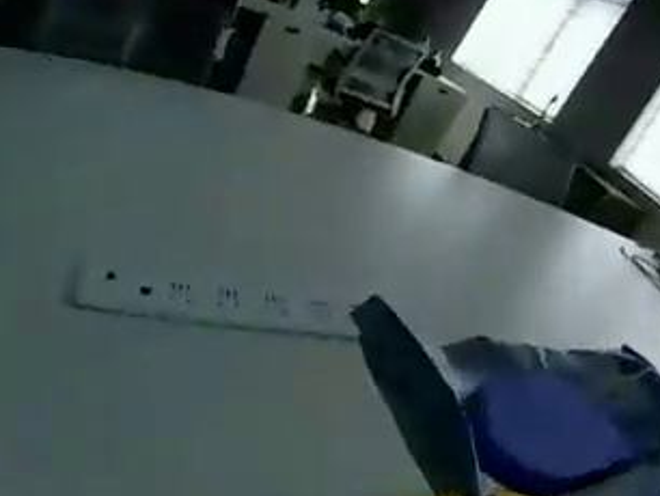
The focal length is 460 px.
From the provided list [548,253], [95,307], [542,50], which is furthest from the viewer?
[542,50]

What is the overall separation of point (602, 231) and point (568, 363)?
4.009 ft

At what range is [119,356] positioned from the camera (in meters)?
0.282

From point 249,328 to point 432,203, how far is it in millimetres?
486

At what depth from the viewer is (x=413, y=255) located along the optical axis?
56.3 centimetres

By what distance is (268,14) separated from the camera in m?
2.645

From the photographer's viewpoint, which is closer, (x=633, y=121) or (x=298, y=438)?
(x=298, y=438)

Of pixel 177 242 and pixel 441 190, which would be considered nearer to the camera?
pixel 177 242

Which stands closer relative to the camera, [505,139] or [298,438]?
[298,438]

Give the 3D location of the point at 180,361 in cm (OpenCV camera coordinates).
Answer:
(-10.8, 7.3, 30.0)

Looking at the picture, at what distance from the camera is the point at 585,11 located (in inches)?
108.70

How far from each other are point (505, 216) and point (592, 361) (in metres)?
0.696

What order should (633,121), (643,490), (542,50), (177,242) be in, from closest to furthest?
(643,490) → (177,242) → (633,121) → (542,50)

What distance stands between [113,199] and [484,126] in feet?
3.765

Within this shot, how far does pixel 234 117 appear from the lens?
738 millimetres

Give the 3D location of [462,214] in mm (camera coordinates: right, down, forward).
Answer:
(229, -60, 772)

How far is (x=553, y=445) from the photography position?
0.581 feet

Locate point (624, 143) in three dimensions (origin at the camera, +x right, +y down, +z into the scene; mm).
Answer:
(1687, -677, 2248)

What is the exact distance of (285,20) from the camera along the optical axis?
273.4cm

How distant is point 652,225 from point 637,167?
413 mm

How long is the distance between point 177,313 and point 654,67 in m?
2.934

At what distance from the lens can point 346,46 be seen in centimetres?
299.2

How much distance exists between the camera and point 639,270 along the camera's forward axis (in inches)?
41.33
